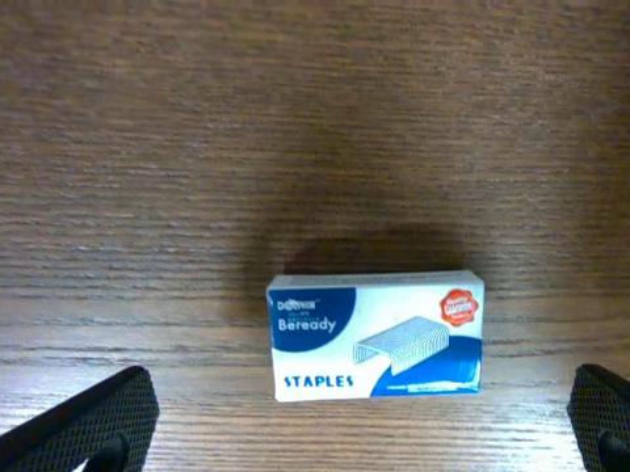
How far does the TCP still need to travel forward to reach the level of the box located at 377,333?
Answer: 1.0 centimetres
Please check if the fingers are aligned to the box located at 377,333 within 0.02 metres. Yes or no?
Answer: yes
